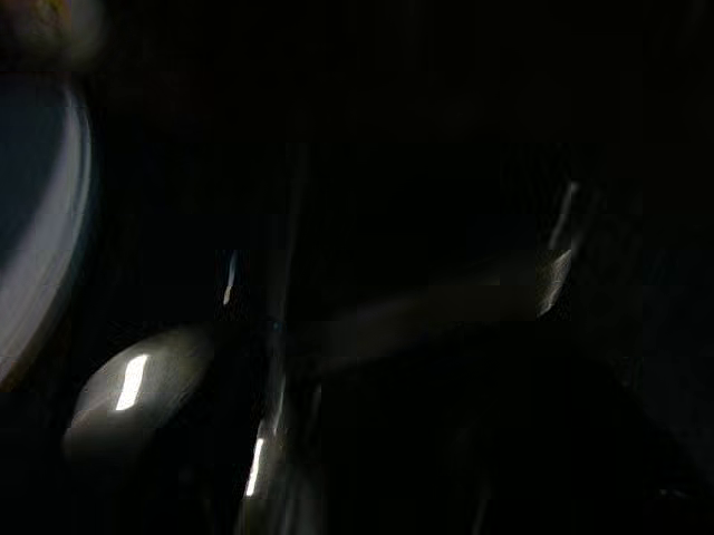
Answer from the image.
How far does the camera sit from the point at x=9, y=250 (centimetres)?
23.9 cm.
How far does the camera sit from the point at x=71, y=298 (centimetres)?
23.0 cm.
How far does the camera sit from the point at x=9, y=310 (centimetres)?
23.2 cm.
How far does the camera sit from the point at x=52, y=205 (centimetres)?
24.8 cm.
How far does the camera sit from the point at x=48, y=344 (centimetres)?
22.4 cm.
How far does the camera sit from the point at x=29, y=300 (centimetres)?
23.2 cm.
